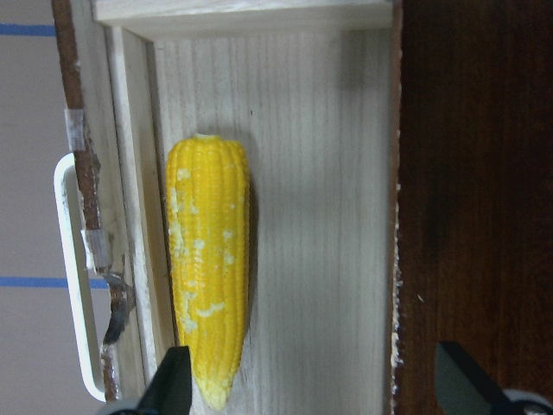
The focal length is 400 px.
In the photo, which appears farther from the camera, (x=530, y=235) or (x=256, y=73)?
(x=256, y=73)

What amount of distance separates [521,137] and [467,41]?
1.96 inches

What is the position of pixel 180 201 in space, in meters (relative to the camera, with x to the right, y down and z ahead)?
(-0.055, -0.005, 0.225)

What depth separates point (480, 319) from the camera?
19.4cm

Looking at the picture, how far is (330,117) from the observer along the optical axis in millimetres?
260

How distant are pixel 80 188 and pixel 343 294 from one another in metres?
0.180

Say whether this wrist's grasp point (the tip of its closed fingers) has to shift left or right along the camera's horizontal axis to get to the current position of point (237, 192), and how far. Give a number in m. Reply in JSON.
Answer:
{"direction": "left", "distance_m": 0.036}

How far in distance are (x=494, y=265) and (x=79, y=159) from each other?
0.207 metres

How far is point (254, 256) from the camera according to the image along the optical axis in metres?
0.276

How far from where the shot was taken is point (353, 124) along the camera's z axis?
0.261 m

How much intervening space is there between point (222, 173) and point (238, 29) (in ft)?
0.291

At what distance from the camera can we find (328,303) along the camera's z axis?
11.14 inches

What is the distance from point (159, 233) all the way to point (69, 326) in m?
0.224

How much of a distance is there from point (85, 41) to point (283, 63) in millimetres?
115

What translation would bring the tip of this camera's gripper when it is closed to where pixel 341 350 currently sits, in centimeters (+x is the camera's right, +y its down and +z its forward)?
(3.3, 4.5, 13.0)

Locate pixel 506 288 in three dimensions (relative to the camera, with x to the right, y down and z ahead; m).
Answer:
(0.109, 0.038, 0.192)

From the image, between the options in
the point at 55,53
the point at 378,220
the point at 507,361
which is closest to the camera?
the point at 507,361

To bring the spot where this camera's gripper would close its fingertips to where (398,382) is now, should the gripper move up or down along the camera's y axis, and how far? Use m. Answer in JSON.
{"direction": "down", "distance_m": 0.028}

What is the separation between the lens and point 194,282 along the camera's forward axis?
0.232 m

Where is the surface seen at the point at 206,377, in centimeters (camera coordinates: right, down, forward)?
(-4.6, 10.6, 25.1)

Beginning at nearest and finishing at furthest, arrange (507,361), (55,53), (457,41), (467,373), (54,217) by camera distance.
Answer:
(467,373)
(457,41)
(507,361)
(55,53)
(54,217)

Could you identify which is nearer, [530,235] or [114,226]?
[530,235]

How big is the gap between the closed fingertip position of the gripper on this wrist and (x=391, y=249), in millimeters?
64

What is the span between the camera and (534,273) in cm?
19.1

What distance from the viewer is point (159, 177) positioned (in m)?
0.265

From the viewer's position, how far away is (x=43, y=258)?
1.291 feet
